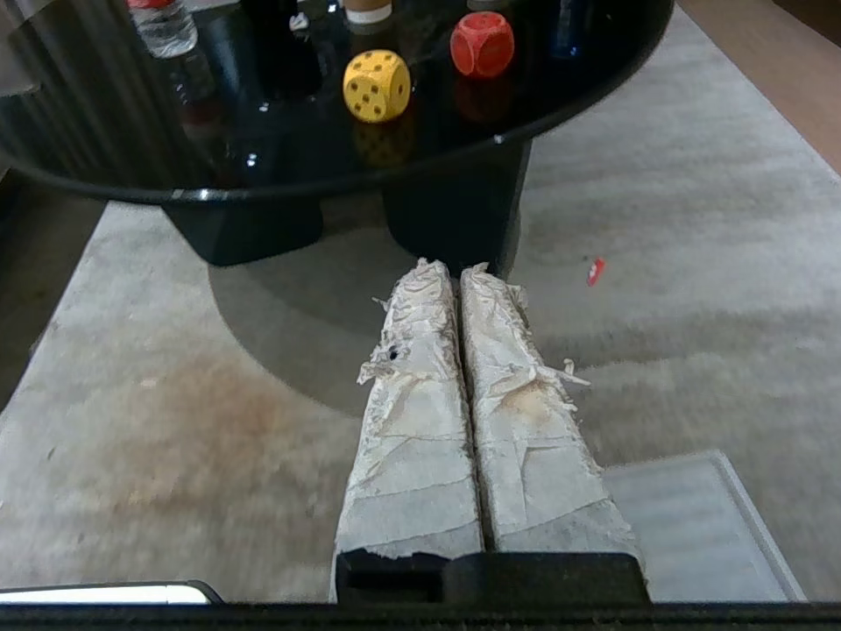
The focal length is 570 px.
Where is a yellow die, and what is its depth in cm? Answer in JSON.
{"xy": [378, 75], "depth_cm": 52.6}
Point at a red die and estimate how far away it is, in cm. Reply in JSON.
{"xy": [483, 45], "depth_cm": 56.7}
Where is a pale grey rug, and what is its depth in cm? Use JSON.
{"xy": [763, 334], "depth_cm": 86.0}
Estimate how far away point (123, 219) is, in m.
1.250
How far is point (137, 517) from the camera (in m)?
0.783
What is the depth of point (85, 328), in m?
1.040
